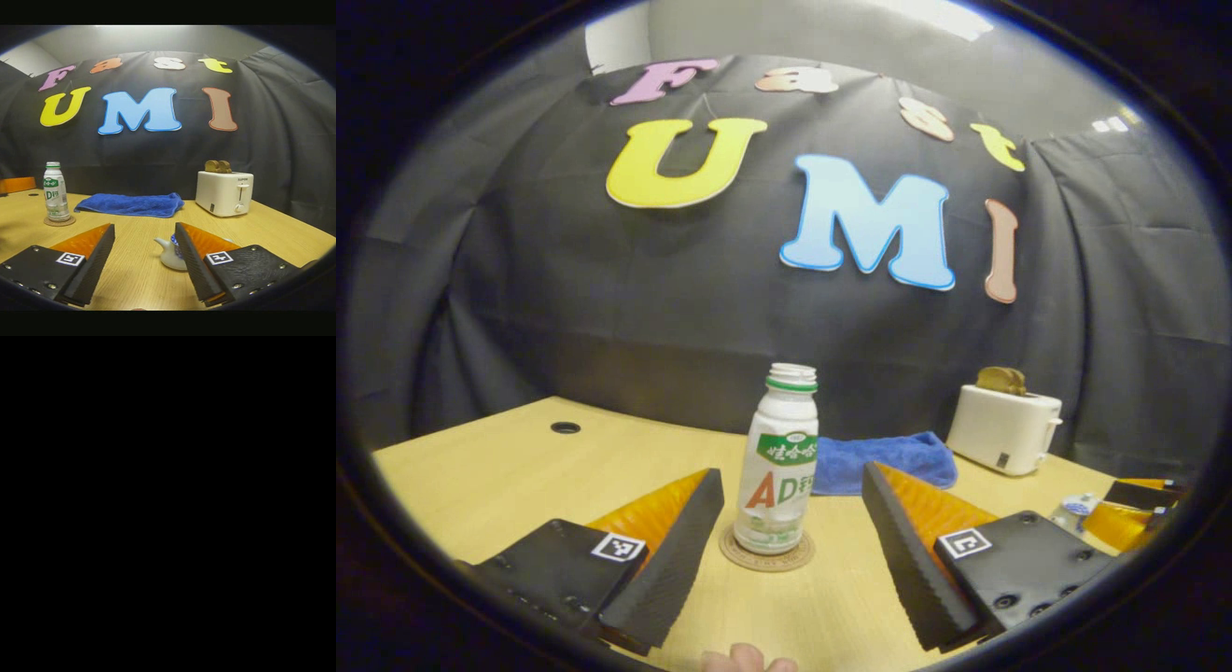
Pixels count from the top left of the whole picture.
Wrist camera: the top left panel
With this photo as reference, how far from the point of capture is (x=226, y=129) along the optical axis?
60.1 cm

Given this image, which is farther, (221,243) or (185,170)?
(185,170)

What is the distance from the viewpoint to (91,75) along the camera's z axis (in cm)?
65.2

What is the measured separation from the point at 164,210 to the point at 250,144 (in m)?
0.50

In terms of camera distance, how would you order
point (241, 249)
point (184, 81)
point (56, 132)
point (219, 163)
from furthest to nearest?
point (184, 81)
point (56, 132)
point (219, 163)
point (241, 249)

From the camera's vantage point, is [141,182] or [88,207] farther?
[141,182]

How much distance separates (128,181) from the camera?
1.897ft

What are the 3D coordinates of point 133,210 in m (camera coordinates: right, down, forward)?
(-0.099, 0.144, 0.421)

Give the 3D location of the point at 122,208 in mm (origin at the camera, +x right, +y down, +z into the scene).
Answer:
(-134, 142, 424)

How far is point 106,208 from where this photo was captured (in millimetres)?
411

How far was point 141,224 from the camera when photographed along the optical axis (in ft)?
1.14

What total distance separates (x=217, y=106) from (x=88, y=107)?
0.60 metres

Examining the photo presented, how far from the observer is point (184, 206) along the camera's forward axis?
1.729ft

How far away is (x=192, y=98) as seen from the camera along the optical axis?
609mm

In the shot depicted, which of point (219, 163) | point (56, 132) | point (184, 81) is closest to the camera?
point (219, 163)

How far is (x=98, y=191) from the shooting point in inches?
22.88

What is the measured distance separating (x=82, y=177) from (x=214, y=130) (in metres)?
0.61

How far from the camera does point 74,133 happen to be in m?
0.56

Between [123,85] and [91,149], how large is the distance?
412mm

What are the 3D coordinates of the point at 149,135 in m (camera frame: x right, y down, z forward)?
(-0.067, -0.145, 0.572)

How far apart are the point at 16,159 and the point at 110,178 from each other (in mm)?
570

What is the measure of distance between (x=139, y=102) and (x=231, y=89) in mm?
494
